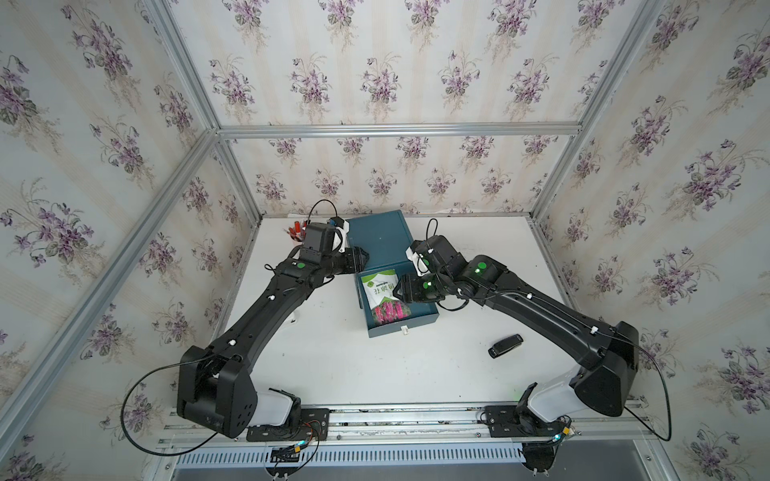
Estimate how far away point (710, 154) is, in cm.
62.2
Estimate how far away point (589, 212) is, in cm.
97.9
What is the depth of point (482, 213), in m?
1.262
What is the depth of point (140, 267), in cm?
68.8
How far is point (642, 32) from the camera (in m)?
0.749
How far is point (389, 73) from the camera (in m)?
0.862
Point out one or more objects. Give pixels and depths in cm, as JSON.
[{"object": "black stapler", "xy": [511, 342], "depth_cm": 83.7}, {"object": "aluminium mounting rail", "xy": [513, 423], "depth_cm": 74.0}]
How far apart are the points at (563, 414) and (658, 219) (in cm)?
54.4
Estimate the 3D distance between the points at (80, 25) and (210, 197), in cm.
48.1
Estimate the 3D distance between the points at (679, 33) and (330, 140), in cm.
95.0
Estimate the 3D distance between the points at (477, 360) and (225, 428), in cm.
67.0
